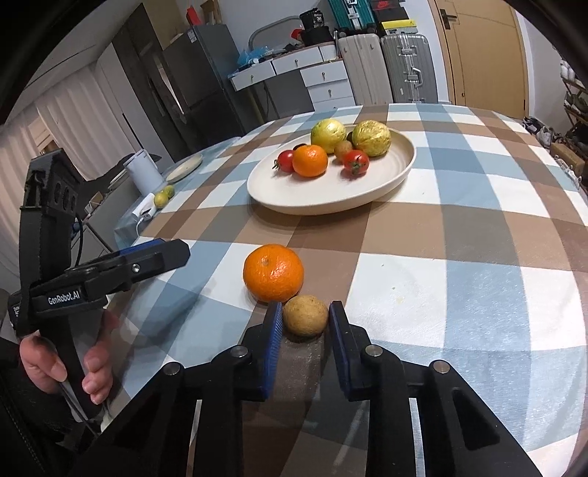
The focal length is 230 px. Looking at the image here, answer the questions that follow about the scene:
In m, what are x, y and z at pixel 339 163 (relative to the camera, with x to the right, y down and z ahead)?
(0.038, -0.097, 0.228)

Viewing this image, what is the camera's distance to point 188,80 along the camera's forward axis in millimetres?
1346

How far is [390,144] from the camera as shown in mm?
204

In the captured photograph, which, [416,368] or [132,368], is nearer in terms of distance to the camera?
[416,368]

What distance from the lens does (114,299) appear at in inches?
8.40

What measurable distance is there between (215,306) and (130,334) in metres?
0.11

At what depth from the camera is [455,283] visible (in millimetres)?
108

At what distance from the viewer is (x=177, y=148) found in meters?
2.09

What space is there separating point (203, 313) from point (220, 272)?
0.125 ft

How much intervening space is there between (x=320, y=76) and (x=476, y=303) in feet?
5.38

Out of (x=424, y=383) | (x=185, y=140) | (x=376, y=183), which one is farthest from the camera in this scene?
(x=185, y=140)

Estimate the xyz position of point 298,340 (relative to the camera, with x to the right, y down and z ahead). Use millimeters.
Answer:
(-3, 48, 118)

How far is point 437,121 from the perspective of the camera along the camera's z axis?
26.0cm

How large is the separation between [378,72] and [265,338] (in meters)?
1.59

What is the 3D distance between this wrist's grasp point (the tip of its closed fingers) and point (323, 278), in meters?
0.03

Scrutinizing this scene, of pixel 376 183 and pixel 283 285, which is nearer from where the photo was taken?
pixel 283 285

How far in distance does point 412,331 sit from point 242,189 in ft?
0.80

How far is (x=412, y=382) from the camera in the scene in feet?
0.21

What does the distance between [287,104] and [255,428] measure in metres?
2.18

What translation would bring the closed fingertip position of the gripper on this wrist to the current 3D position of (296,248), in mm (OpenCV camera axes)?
(-7, -40, 38)

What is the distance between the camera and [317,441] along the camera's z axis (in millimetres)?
77

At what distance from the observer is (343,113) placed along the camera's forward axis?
38.4 cm

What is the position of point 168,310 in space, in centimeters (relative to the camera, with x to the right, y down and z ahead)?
(-11.7, 5.0, 16.6)

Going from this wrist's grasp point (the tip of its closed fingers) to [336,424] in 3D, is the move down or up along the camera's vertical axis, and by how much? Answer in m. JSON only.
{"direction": "down", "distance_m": 0.043}

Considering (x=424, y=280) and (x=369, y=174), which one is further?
(x=369, y=174)

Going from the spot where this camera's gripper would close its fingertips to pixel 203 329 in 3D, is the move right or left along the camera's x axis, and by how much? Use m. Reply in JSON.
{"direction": "left", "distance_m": 0.073}

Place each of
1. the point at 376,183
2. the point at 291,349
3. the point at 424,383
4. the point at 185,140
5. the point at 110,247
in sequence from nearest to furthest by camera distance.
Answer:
the point at 424,383 < the point at 291,349 < the point at 376,183 < the point at 110,247 < the point at 185,140
